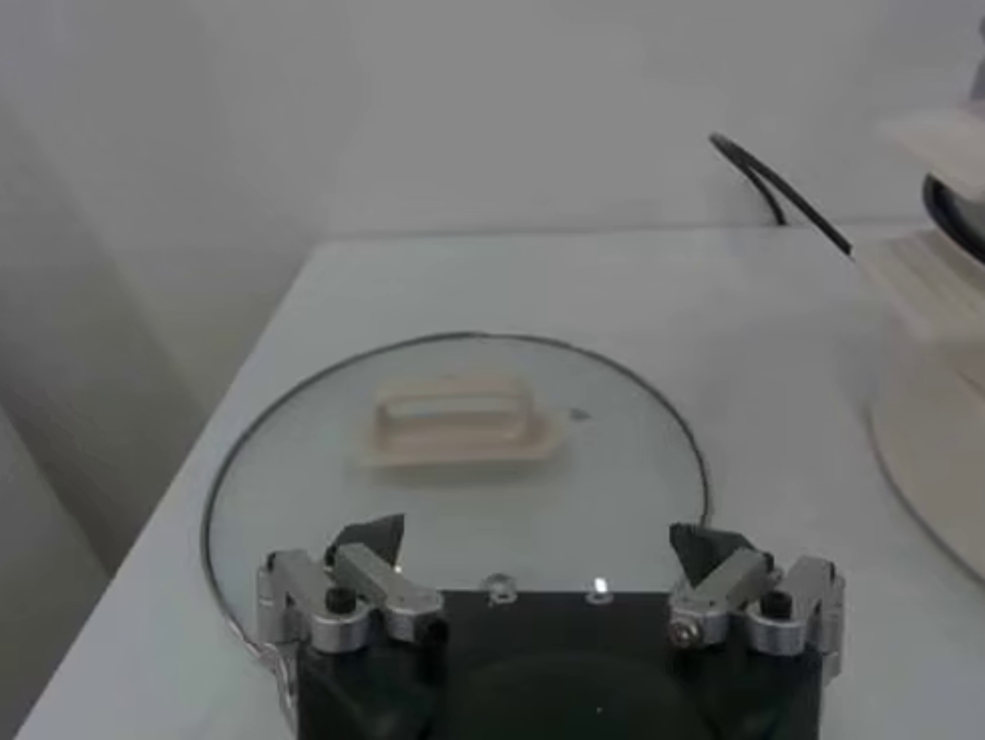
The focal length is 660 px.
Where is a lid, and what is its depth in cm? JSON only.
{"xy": [551, 515], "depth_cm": 35.4}
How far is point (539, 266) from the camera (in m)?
0.587
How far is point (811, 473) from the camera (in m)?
0.378
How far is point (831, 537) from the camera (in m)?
0.342
